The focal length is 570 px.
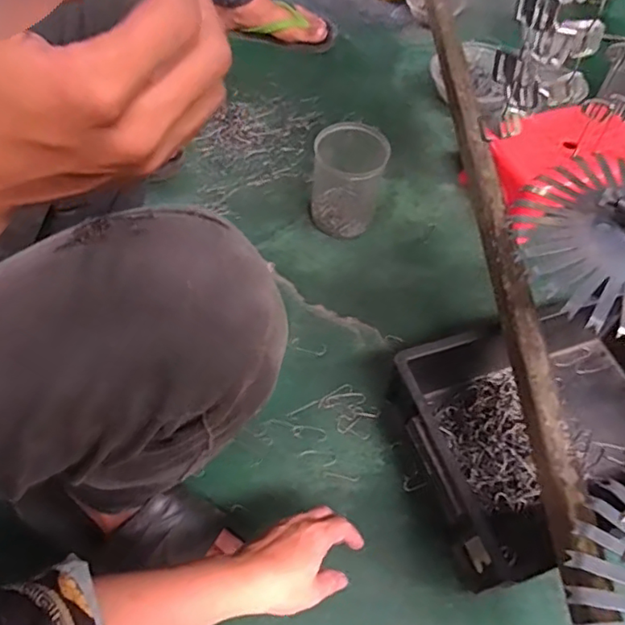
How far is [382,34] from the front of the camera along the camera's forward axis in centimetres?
116.5

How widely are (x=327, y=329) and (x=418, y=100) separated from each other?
1.719ft

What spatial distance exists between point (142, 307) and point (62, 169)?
6.4cm

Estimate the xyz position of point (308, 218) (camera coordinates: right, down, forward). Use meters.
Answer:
(-0.006, -0.145, 0.875)

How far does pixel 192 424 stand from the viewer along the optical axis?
10.32 inches

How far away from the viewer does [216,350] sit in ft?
0.789

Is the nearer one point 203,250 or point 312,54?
point 203,250

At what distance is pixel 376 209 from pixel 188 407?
0.682 meters

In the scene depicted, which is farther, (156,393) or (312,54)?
(312,54)

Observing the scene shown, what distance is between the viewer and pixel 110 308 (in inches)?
9.10

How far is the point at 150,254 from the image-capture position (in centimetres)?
23.8

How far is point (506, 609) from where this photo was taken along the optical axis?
593mm

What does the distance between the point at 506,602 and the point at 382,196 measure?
0.580 meters

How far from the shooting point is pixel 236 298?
0.814 feet

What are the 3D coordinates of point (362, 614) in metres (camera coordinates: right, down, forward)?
(0.051, 0.314, 0.589)

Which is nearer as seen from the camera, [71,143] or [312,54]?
[71,143]

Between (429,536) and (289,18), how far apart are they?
37.44 inches

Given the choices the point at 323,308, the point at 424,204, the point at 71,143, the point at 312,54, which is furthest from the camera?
the point at 312,54

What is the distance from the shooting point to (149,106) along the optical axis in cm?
21.8

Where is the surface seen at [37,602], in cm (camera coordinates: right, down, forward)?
(-16.0, 16.8, 32.8)

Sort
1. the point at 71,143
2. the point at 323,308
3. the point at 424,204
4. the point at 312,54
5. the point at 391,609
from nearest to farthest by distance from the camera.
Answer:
1. the point at 71,143
2. the point at 391,609
3. the point at 323,308
4. the point at 424,204
5. the point at 312,54

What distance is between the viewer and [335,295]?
812mm

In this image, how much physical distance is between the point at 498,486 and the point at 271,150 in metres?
0.633
